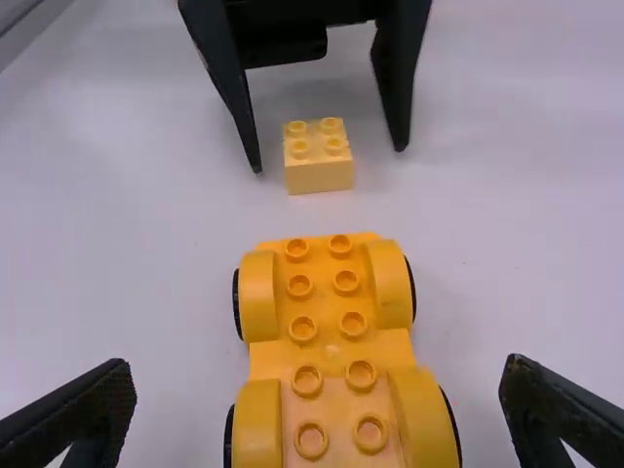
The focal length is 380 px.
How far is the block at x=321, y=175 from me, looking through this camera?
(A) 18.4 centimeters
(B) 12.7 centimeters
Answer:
A
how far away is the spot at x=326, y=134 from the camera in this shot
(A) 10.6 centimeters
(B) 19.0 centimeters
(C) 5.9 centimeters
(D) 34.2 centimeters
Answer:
B
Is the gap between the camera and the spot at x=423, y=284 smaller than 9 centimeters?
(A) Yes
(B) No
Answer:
B
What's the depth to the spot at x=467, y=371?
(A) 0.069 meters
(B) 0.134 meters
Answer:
B
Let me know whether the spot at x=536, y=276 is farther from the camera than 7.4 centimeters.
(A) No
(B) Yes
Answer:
B
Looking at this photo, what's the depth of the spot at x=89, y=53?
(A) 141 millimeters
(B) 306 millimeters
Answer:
B
